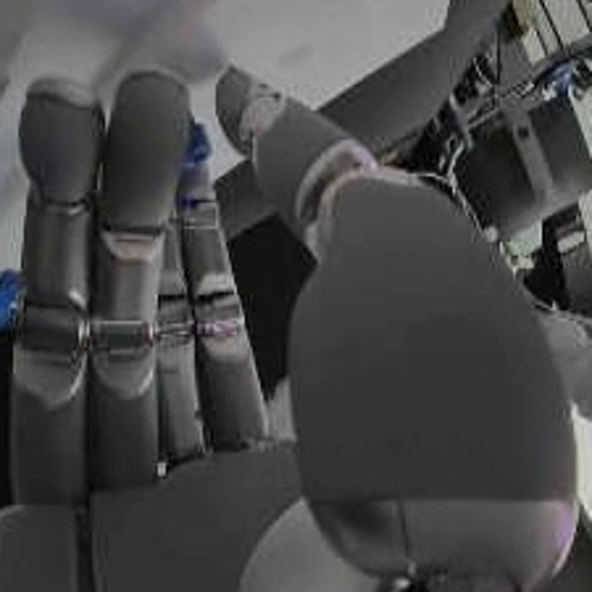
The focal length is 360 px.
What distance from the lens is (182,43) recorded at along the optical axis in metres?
0.09

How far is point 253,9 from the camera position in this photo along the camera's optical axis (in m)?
0.09

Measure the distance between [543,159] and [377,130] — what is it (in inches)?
35.65

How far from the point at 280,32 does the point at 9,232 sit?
151 mm

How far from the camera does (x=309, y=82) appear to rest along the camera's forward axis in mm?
172

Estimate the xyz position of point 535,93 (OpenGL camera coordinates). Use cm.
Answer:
(91.0, 57.1, -106.3)

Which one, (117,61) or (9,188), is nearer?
(117,61)

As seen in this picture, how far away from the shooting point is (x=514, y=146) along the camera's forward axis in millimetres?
1040

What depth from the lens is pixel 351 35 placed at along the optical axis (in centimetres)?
14.4

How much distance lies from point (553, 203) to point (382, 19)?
1261 millimetres

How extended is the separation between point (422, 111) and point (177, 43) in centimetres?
44.0

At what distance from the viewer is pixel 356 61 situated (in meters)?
0.18

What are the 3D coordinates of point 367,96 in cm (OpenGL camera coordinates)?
(5.9, 12.8, -26.3)

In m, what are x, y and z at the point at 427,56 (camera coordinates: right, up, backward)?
(0.105, 0.145, -0.238)

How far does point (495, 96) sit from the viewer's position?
987mm

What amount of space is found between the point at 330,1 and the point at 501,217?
1254mm

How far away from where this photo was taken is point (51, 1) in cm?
5.4

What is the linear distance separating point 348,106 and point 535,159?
3.415ft

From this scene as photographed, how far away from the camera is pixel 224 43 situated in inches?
4.06
